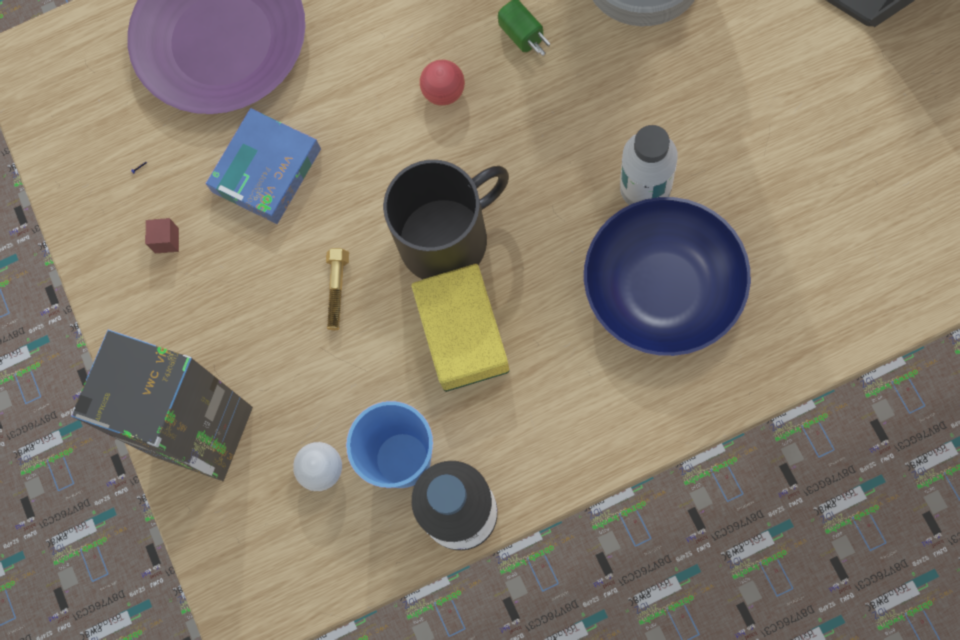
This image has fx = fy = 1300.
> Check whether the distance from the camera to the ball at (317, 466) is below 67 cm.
no
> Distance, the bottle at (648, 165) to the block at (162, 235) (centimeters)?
45.1
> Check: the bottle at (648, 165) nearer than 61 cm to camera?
no
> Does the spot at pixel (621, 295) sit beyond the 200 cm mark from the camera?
no
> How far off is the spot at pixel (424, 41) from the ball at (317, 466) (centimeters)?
43.3
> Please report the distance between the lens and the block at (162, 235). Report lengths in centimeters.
120.2
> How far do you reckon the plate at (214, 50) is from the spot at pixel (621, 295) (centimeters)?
46.9
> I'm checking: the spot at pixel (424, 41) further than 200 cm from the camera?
no
